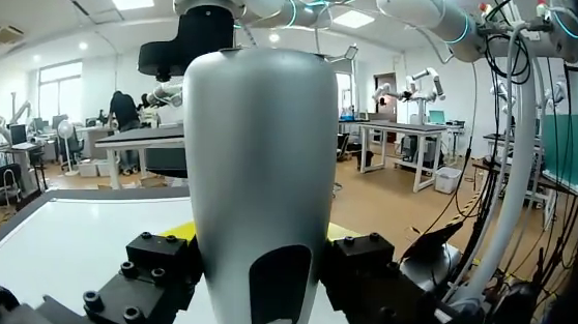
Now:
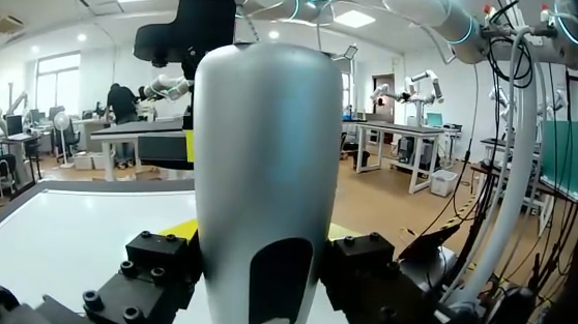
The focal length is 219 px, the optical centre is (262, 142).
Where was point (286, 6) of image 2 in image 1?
[283, 14]
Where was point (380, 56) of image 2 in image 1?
[381, 55]
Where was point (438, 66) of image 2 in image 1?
[438, 64]
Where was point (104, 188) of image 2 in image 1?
[109, 196]
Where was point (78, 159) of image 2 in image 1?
[82, 167]
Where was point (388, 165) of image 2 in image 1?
[392, 164]
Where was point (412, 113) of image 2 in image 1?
[415, 111]
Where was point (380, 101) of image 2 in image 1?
[382, 101]
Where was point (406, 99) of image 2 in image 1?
[408, 98]
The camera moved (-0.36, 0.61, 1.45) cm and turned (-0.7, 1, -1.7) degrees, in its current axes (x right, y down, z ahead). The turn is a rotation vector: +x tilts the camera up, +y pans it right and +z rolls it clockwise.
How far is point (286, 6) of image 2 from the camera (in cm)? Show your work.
In image 1: (283, 14)
Lens distortion: too large to triangulate
Depth by eye ≈ 46.3 cm
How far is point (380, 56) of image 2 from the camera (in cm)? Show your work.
In image 1: (381, 55)
Lens distortion: too large to triangulate
Depth by eye ≈ 512.0 cm
